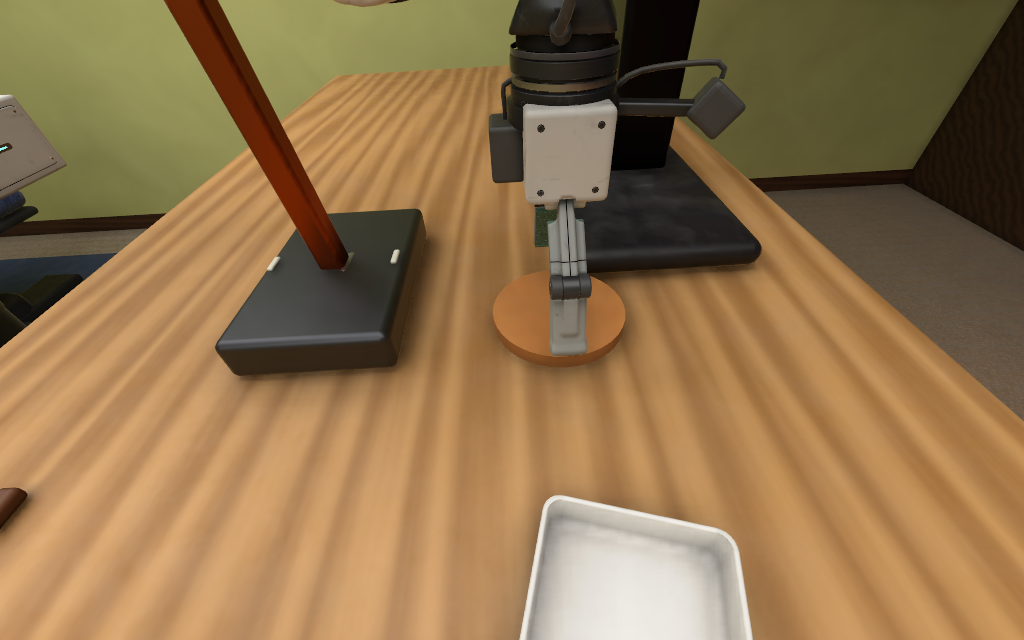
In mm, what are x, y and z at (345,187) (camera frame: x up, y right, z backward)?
(203, -255, -620)

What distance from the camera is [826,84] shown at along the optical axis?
1836 millimetres

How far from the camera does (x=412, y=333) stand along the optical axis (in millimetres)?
374

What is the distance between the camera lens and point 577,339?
0.284 metres

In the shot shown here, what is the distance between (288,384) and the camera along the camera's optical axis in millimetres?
335

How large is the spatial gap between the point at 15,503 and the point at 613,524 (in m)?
0.382

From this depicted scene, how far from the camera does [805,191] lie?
2160 mm

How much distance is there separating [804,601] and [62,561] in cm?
42.1

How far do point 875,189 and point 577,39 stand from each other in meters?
2.758

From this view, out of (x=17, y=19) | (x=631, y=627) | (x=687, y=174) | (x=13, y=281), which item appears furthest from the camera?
(x=13, y=281)

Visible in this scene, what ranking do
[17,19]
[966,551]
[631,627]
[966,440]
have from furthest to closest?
[17,19]
[966,440]
[966,551]
[631,627]

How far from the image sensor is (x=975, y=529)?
0.233 meters

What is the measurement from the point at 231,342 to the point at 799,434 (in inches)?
16.77

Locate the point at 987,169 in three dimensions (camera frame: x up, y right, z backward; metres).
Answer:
(0.666, 2.106, -1.794)

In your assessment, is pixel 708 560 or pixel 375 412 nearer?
pixel 708 560

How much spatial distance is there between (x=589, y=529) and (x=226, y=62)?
0.381 m

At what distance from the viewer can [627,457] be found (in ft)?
0.901

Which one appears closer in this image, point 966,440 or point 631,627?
point 631,627

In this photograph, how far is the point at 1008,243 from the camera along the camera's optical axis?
1732 millimetres

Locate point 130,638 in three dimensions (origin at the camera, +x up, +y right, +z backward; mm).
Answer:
(-167, -200, -212)

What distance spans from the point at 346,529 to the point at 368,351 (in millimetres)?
129

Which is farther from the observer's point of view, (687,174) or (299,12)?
(299,12)

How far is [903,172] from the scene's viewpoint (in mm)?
2135
